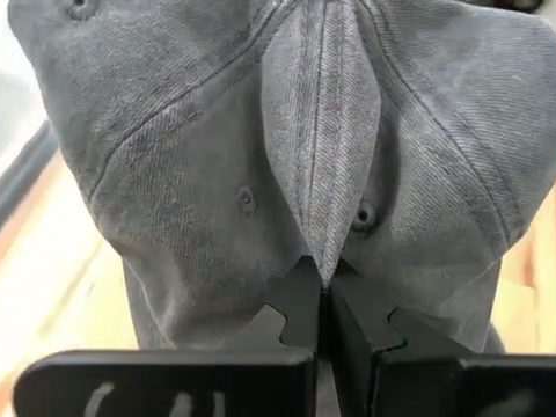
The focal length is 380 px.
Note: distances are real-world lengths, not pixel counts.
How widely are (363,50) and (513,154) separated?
1.86 inches

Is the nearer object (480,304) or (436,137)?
(436,137)

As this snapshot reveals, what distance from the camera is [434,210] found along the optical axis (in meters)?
0.095

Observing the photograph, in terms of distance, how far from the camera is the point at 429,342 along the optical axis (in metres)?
0.060

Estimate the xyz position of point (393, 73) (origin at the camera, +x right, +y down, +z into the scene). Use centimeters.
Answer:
(3.2, -3.7, 10.1)

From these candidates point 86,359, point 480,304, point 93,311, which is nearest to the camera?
point 86,359

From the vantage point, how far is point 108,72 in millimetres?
99

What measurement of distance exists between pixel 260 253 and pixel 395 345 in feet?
0.194

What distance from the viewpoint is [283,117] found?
9.9cm

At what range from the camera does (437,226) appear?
0.096 m

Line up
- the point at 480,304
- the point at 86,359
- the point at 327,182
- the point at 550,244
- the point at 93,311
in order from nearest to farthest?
the point at 86,359
the point at 327,182
the point at 480,304
the point at 93,311
the point at 550,244

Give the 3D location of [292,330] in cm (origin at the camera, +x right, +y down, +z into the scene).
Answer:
(0.3, 2.1, 6.4)

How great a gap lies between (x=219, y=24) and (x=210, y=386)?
0.314ft

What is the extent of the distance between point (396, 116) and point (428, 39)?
2.3 cm

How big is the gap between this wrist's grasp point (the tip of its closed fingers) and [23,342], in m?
0.342

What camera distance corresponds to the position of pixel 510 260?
0.473m

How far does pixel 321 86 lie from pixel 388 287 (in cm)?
5.9

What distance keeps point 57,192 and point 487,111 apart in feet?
1.385

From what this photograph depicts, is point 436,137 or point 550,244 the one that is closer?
point 436,137

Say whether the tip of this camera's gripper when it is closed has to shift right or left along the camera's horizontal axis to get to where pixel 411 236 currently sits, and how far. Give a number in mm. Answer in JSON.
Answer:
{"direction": "right", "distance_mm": 21}

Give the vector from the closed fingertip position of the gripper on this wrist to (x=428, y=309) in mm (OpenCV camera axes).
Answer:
(30, 10, 0)

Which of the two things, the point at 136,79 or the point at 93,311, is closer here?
the point at 136,79

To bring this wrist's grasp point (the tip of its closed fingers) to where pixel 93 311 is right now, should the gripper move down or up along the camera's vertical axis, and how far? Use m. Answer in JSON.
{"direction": "down", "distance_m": 0.076}

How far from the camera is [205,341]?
117mm

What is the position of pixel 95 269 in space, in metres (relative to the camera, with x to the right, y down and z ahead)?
(-0.180, 0.060, 0.375)

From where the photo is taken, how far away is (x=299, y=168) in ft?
0.313

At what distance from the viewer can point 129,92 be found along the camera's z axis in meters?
0.099
